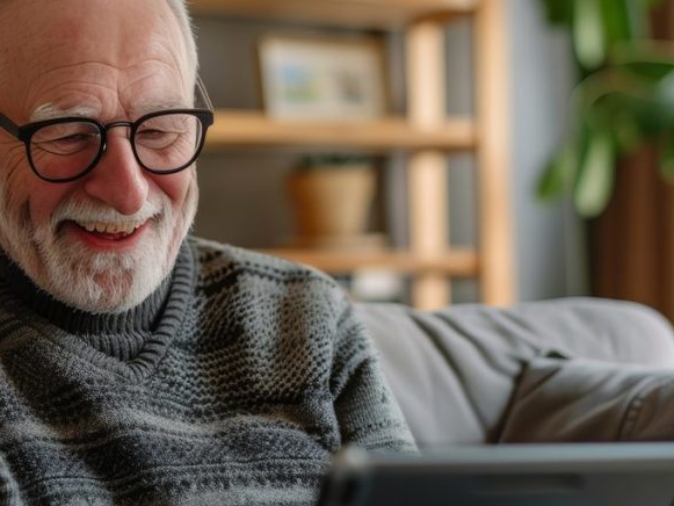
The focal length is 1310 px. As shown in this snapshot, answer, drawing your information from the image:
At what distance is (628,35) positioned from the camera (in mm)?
2905

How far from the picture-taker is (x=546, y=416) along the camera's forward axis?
169cm

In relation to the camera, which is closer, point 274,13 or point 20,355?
point 20,355

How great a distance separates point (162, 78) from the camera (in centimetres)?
142

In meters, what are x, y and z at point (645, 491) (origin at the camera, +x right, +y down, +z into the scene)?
(0.20, 0.16, 0.87)

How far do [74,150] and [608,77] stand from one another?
260 cm

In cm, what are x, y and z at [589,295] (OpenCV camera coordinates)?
(78, 13, 405)

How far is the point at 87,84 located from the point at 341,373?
1.40ft

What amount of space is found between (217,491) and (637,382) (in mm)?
592

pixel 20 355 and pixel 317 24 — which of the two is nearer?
pixel 20 355

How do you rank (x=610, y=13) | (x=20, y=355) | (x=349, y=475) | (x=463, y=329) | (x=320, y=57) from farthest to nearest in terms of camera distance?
(x=320, y=57) > (x=610, y=13) > (x=463, y=329) > (x=20, y=355) > (x=349, y=475)

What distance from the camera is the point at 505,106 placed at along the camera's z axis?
3.47 m

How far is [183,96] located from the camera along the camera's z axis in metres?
1.45

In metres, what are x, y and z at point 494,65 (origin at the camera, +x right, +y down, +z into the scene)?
(0.41, -0.49, 3.45)

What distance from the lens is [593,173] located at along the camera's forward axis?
9.91ft

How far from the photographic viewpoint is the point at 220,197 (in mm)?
3577

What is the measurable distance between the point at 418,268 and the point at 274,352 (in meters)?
1.94

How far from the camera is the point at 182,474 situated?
1347mm

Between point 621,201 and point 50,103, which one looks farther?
point 621,201

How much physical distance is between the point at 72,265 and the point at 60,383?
4.9 inches

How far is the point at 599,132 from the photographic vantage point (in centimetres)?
302

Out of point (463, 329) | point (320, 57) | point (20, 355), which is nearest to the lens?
point (20, 355)

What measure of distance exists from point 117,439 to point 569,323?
816mm
